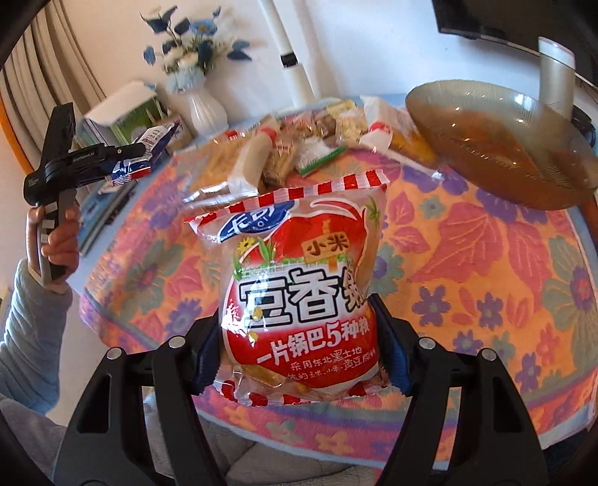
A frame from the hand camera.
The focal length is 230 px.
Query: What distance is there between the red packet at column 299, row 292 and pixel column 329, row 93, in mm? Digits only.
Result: 535
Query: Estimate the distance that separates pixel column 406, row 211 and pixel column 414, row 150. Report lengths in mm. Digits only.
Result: 67
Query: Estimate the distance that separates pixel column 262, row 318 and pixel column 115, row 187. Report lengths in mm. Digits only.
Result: 750
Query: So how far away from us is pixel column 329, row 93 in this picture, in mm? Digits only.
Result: 469
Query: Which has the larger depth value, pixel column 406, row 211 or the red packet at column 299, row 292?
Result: pixel column 406, row 211
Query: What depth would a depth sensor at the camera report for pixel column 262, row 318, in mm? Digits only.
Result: 81
